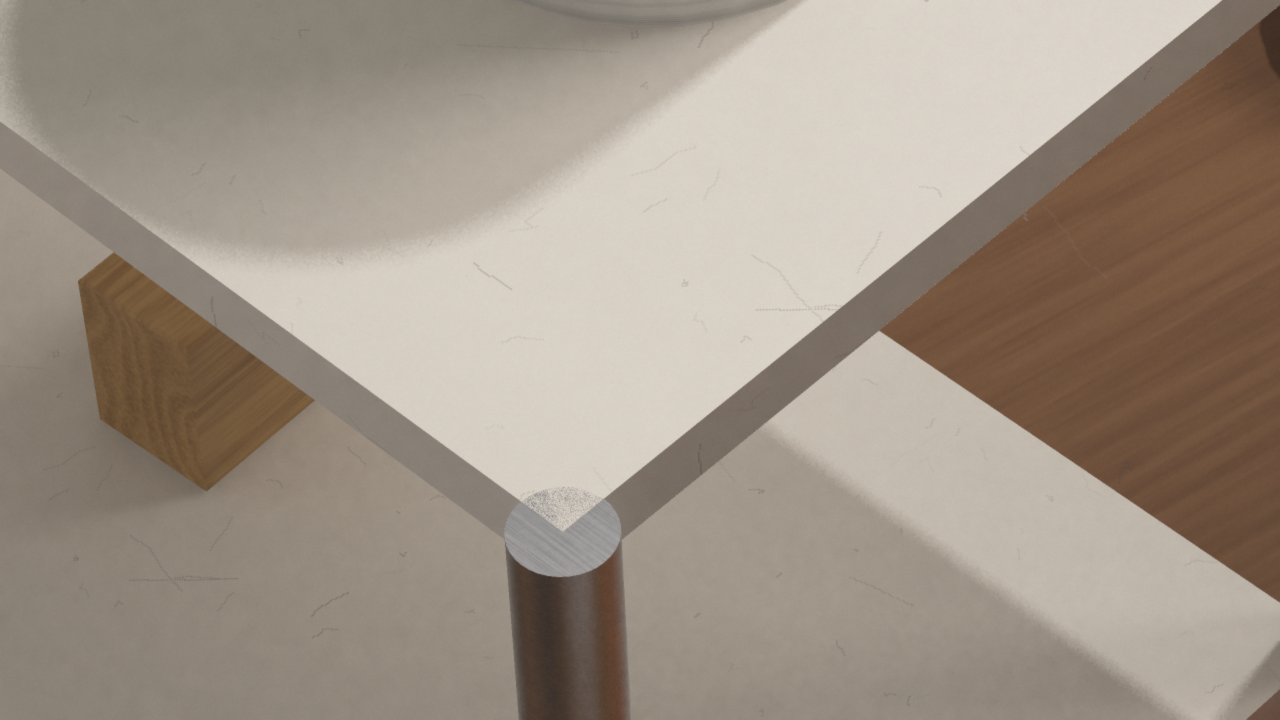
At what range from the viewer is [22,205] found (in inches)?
45.31

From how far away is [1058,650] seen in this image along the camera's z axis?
3.489 feet

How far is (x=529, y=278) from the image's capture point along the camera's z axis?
85.0 centimetres

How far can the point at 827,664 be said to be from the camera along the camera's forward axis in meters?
1.063

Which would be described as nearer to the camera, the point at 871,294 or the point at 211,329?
the point at 871,294

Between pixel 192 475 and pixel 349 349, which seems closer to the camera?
pixel 349 349

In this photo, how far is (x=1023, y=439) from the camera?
1099 millimetres

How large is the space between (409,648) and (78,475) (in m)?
0.082

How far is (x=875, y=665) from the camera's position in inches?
41.83

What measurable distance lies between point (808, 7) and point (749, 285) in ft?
0.201

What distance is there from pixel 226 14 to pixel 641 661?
0.219 m

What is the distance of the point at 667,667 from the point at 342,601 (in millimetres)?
66

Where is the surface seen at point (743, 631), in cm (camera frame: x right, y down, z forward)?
(2.0, 5.3, 106.9)

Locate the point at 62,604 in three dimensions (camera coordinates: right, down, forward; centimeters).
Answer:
(-11.3, 4.8, 107.9)

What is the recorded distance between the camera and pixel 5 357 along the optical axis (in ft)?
3.684

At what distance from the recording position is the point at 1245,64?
1.184 m

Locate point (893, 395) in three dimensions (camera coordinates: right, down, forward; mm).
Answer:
(51, 7, 1108)

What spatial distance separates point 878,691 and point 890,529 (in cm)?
4.1

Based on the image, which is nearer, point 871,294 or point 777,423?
point 871,294

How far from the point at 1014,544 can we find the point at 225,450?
157 mm

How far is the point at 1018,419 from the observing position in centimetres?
111.9
